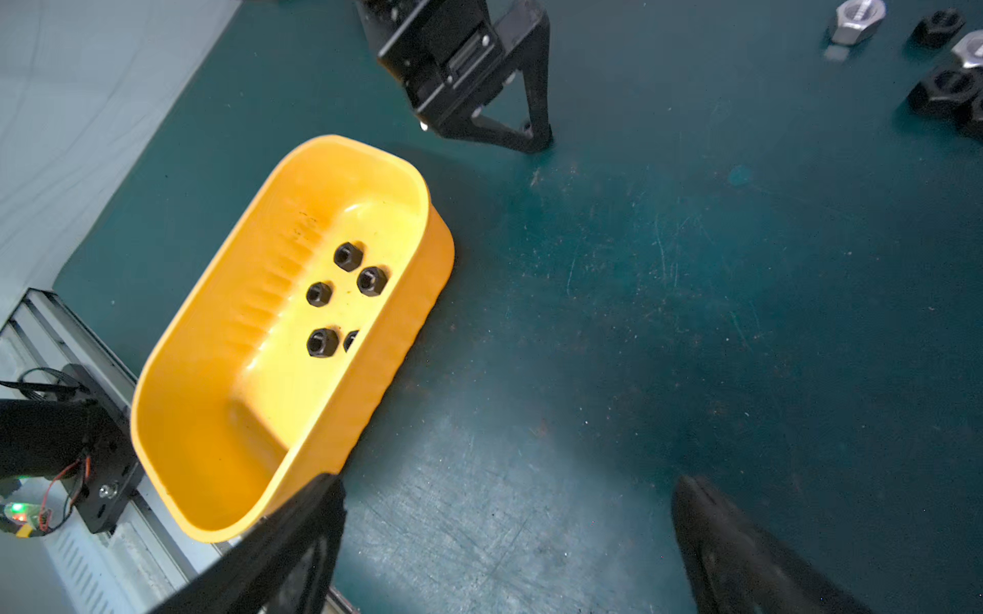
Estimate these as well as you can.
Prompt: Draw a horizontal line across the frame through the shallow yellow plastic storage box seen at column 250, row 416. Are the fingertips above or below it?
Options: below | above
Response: below

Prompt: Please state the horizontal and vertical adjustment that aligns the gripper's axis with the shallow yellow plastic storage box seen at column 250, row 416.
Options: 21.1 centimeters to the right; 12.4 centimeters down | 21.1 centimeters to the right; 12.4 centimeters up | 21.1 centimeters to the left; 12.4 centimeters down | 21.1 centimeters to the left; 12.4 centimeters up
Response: 21.1 centimeters to the left; 12.4 centimeters down

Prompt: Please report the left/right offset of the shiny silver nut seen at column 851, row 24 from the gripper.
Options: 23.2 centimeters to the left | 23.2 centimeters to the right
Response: 23.2 centimeters to the right

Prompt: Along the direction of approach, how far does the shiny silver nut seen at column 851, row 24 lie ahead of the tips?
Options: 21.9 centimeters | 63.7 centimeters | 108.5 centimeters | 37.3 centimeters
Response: 21.9 centimeters

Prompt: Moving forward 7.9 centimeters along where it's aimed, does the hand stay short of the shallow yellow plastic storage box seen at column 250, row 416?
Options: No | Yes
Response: Yes

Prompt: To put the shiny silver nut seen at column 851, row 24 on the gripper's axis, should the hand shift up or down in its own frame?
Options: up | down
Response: up

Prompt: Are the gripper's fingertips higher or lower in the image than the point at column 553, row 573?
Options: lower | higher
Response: higher

